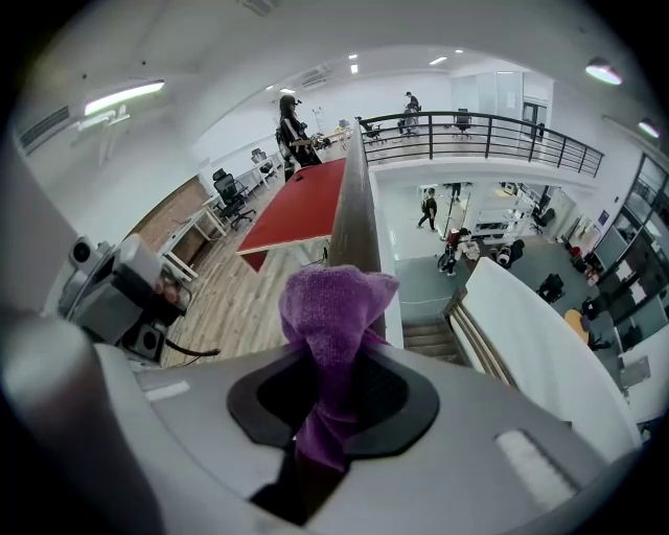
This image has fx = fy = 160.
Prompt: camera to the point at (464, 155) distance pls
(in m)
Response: about 2.368 m

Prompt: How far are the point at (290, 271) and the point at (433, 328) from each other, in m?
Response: about 3.055 m

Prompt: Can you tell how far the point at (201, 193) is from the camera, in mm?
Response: about 3067 mm

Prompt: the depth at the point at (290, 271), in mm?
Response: about 1760 mm

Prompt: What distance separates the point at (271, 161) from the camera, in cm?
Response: about 477.0 cm

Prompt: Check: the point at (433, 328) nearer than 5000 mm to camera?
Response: yes

